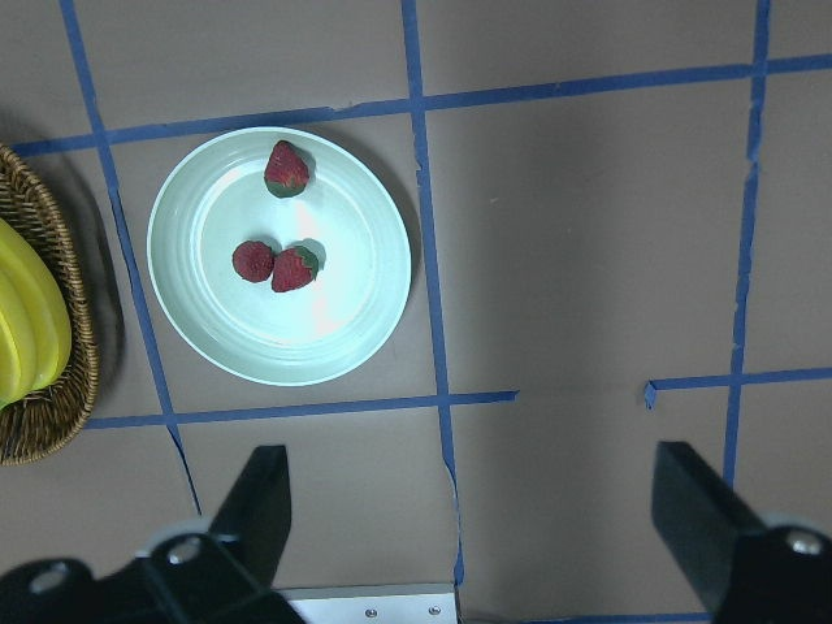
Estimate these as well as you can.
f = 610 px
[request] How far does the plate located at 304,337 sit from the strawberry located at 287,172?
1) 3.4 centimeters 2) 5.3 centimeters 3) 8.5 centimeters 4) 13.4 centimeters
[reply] 4) 13.4 centimeters
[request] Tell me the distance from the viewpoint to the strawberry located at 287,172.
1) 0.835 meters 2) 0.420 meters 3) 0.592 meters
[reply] 2) 0.420 meters
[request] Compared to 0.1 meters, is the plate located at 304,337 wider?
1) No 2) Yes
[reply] 2) Yes
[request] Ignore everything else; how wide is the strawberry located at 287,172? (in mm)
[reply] 30 millimeters
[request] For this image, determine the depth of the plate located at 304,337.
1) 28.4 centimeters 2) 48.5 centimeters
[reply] 2) 48.5 centimeters
